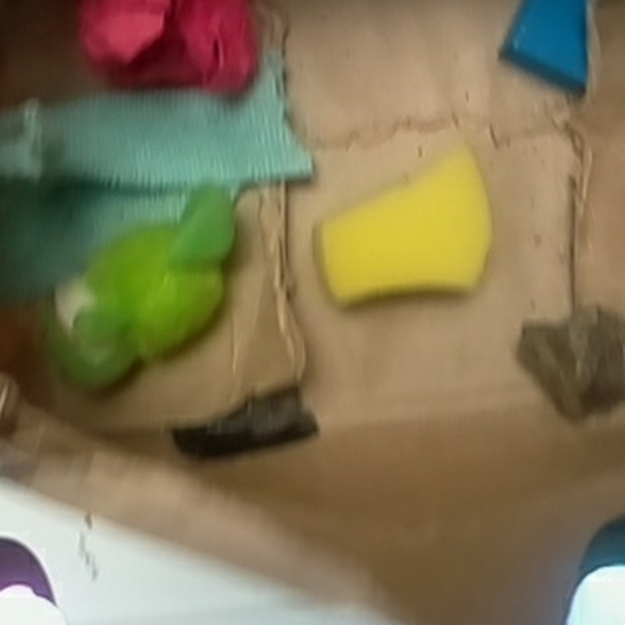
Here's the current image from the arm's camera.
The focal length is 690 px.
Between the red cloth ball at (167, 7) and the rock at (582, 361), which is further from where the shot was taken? The rock
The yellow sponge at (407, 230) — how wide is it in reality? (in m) 0.04 m
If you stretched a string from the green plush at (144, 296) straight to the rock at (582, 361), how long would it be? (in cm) 14 cm
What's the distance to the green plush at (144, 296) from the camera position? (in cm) 21 cm
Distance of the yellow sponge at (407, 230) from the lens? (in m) 0.21 m
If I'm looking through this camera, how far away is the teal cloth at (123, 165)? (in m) 0.23 m
